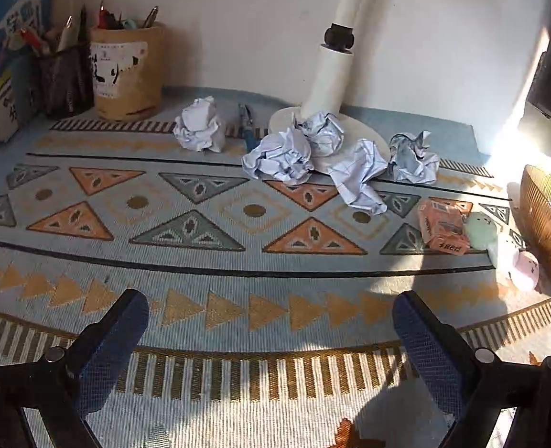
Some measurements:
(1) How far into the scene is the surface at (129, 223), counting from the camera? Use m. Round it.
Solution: 0.21 m from the camera.
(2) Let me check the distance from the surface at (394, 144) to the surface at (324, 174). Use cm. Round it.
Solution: Roughly 9 cm in a straight line.
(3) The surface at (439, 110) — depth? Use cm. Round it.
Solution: The surface at (439, 110) sits about 43 cm away.
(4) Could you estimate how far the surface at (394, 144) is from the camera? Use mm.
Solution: Its depth is about 308 mm.
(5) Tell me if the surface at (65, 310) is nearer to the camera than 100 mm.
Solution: No
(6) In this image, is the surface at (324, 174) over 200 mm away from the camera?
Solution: Yes
